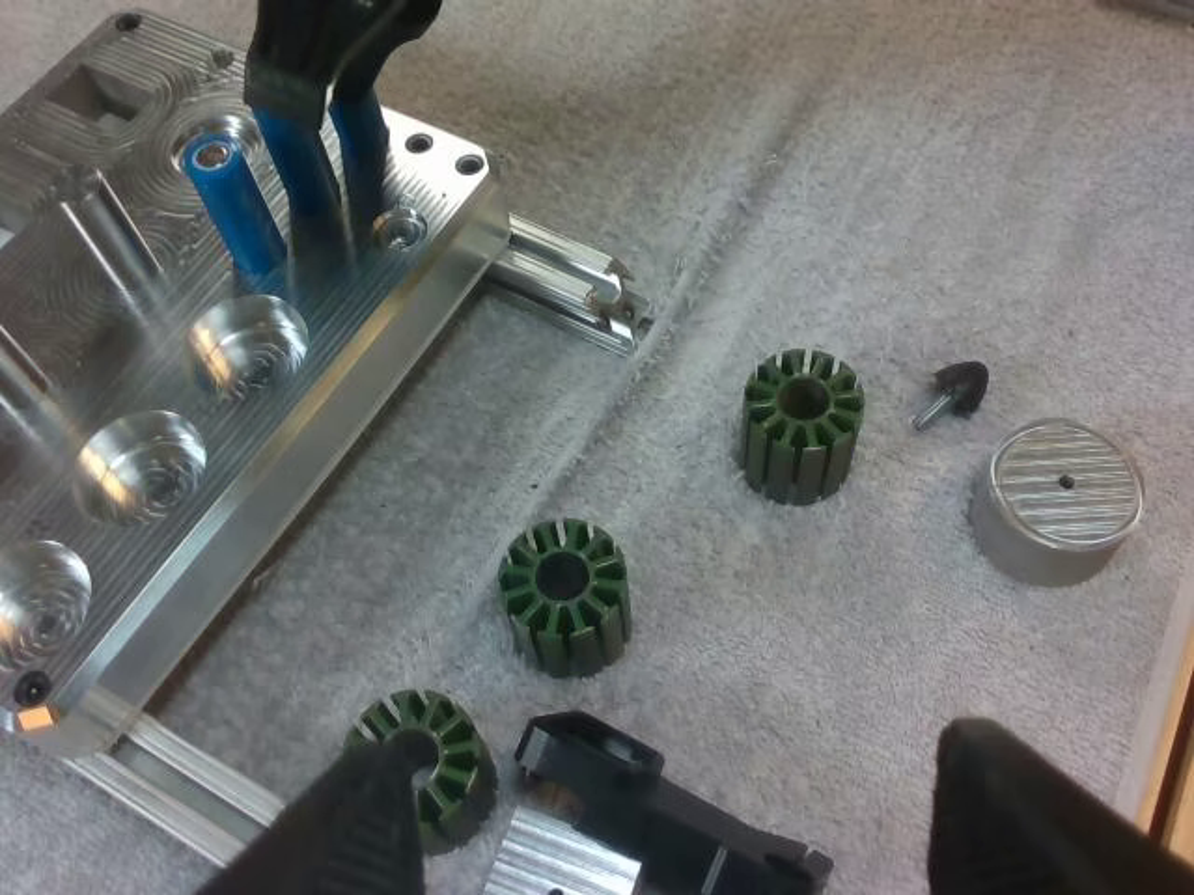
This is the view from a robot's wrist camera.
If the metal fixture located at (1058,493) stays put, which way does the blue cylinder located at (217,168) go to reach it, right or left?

Right

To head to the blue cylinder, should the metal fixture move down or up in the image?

Up

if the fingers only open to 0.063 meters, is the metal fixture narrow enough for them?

Yes

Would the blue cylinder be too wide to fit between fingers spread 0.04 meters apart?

No

